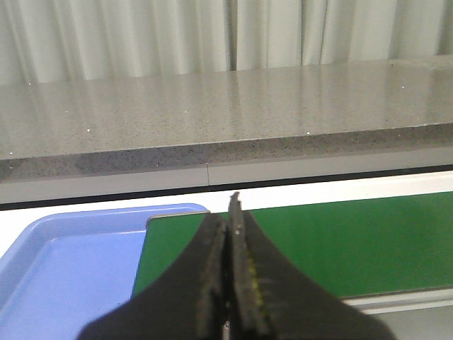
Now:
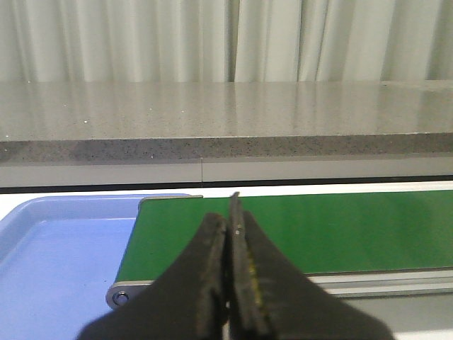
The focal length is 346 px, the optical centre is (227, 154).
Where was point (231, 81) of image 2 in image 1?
[233, 69]
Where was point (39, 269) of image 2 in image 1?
[54, 293]
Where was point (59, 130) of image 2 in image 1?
[63, 142]
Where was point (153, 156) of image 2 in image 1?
[158, 164]
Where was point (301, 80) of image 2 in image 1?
[305, 64]
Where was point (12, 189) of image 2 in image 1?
[21, 204]
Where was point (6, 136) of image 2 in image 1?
[10, 153]
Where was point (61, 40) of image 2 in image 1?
[58, 39]
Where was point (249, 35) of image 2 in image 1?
[249, 21]
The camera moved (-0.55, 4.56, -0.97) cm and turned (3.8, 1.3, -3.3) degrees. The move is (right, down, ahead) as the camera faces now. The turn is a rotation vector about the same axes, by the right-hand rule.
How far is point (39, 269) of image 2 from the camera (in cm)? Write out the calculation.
Same point in image 1: (54, 293)
Lens distortion: small
With the camera's turn undone = (54, 293) rotated by (-3.8, -1.3, 3.3) degrees = (30, 311)
Shift in y = 311 - 269 = 42 px
Pixels from centre = 311 - 154 = 157 px
Depth = (focal length · move down - pixels from centre · move ahead) / shift = (346 · 4.56 - 157 · (-0.97)) / 42 = (1577.76 - (-152.29)) / 42 = 1730.05 / 42 = 41.2 cm
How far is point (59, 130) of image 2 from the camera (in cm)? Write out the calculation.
Same point in image 1: (63, 142)
Lens distortion: small
With the camera's turn undone = (63, 142) rotated by (-3.8, -1.3, 3.3) degrees = (54, 155)
Shift in y = 155 - 130 = 25 px
Pixels from centre = 155 - 154 = 1 px
Depth = (focal length · move down - pixels from centre · move ahead) / shift = (346 · 4.56 - 1 · (-0.97)) / 25 = (1577.76 - (-0.97)) / 25 = 1578.73 / 25 = 63.1 cm
